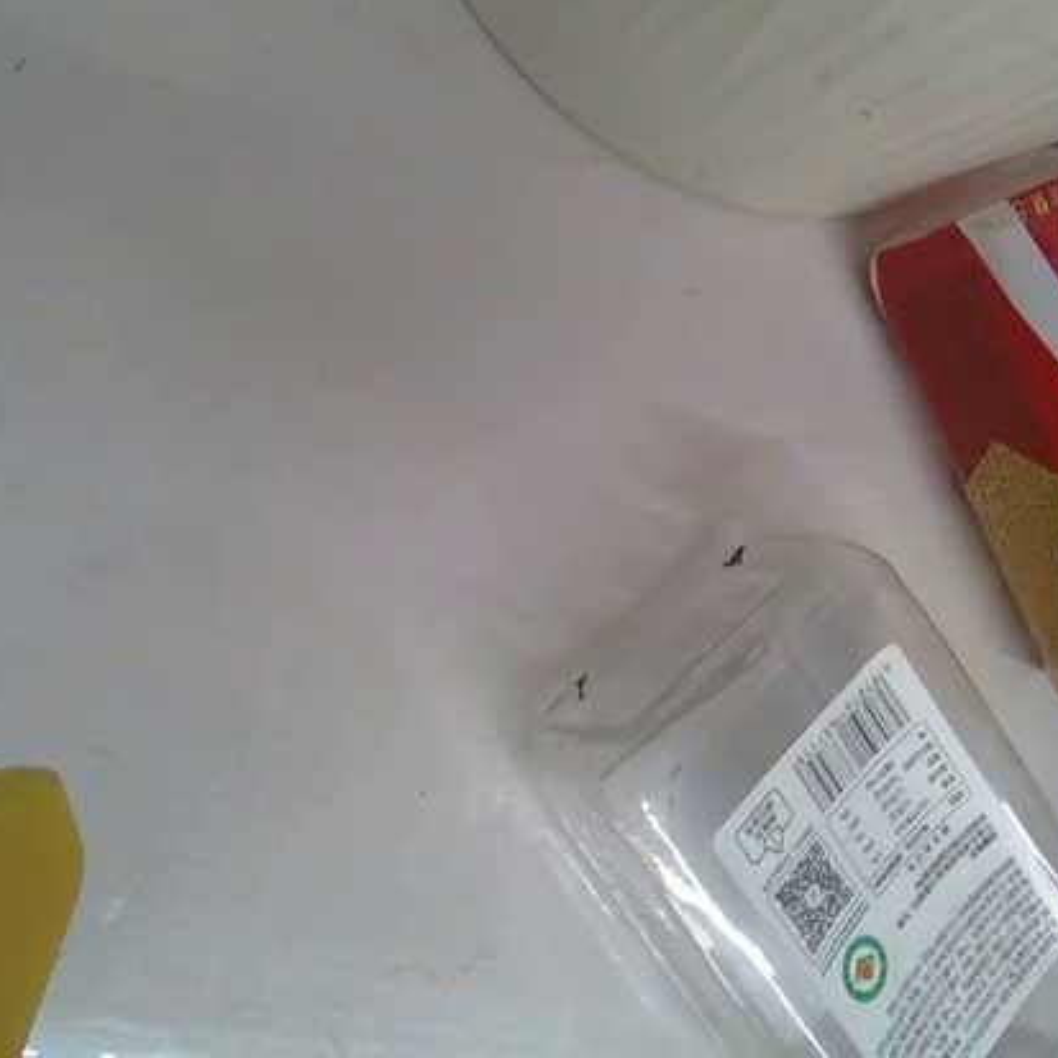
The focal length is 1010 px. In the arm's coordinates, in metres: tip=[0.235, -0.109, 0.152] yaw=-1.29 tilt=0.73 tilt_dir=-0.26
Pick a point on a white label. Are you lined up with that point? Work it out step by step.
White label: pixel (874, 846)
Spot straight below the gripper: (313, 698)
Gap right in the picture ~ 0.108 m
Gap up in the picture ~ -0.031 m
Picture right, in the arm's axes = (cos(yaw), sin(yaw)) = (cos(-1.29), sin(-1.29)) = (0.277, -0.961)
Picture up, in the arm's axes = (-sin(yaw), cos(yaw)) = (0.961, 0.277)
Move = gap right * picture right + gap up * picture up = 0.108 * (0.277, -0.961) + (-0.031) * (0.961, 0.277) = (0.000, -0.112) m
Goal = tip + move = (0.235, -0.109) + (0.000, -0.112) = (0.235, -0.221) m
Distance to move = sqrt(0.000**2 + (-0.112)**2) = 0.112 m
Lined up (within 0.02 m)? 0.112 >= 0.02, so no
